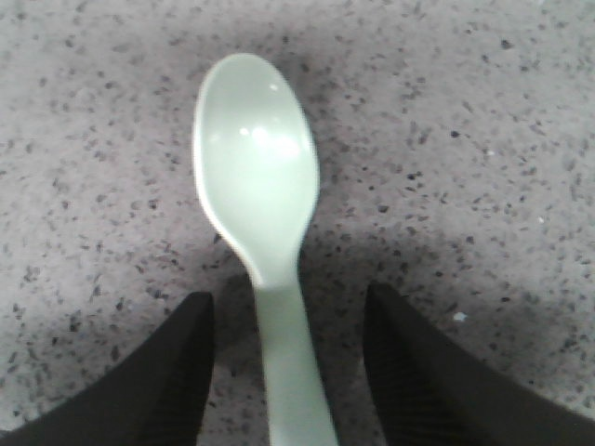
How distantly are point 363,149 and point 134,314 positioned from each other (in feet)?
0.26

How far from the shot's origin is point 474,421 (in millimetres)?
63

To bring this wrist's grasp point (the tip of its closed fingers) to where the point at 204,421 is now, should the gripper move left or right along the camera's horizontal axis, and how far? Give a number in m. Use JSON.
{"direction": "left", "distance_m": 0.023}

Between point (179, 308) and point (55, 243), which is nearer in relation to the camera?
point (179, 308)

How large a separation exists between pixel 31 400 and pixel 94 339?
2.3cm

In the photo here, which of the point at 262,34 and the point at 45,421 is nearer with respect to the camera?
the point at 45,421

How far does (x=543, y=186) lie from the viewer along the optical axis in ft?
0.44

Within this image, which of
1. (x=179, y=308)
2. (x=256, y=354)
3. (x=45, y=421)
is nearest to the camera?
(x=45, y=421)

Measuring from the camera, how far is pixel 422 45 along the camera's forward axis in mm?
135

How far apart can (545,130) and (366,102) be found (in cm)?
5.2

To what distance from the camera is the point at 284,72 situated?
13.3 cm

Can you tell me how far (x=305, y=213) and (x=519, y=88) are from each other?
0.07m

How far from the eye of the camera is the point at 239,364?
128 mm

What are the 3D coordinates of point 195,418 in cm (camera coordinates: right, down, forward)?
(-2.0, 4.6, 9.9)

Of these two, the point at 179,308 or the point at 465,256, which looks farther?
the point at 465,256

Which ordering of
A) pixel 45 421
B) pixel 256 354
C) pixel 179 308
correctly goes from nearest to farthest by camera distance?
pixel 45 421 → pixel 179 308 → pixel 256 354

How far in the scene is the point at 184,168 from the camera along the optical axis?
0.13 metres

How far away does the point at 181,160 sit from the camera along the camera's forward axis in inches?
5.16

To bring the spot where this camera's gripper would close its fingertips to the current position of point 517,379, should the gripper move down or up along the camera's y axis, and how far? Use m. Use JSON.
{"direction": "down", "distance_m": 0.019}

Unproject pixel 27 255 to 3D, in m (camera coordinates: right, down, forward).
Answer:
(-0.072, 0.014, 0.129)

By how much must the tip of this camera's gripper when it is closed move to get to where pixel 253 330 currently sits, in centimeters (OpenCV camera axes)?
(-1.0, 0.5, 0.8)

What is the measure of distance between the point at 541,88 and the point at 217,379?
0.12 m

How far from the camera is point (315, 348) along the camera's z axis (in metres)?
0.13

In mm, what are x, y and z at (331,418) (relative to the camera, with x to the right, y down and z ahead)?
(12, 57, 122)

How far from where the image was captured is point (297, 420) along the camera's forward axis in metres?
0.12

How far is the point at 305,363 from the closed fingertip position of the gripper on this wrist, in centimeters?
1.3

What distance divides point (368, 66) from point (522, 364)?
3.74 inches
